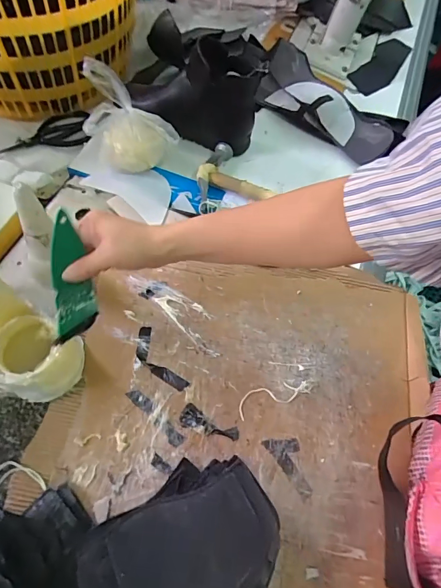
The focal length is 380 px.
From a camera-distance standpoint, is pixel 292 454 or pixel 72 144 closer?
pixel 292 454

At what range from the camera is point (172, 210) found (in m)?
0.585

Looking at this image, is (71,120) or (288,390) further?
(71,120)

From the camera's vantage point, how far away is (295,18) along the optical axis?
0.842m

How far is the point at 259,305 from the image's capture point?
19.76 inches

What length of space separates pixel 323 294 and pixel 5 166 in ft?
1.760

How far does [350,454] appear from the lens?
0.426 meters

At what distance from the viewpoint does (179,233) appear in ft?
1.189

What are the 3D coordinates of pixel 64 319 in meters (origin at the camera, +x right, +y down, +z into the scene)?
(-0.159, 0.026, 0.391)

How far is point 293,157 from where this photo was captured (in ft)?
2.184

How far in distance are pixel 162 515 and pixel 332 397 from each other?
236mm

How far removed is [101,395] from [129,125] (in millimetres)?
400

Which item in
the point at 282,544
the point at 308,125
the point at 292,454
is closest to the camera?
the point at 282,544

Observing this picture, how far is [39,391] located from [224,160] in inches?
17.93

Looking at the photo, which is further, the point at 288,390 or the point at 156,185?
the point at 156,185

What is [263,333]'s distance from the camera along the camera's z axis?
484 millimetres

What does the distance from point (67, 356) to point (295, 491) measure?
0.279m

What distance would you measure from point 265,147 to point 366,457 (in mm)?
519

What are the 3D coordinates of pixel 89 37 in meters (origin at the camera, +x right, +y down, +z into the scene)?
(-0.213, -0.419, 0.625)

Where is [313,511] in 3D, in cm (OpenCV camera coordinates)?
(9.6, 22.4, 39.5)

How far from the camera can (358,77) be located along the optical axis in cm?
78.9

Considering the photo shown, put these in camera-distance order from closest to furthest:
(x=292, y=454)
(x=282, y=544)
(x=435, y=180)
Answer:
(x=435, y=180) < (x=282, y=544) < (x=292, y=454)

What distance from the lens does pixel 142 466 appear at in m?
0.398
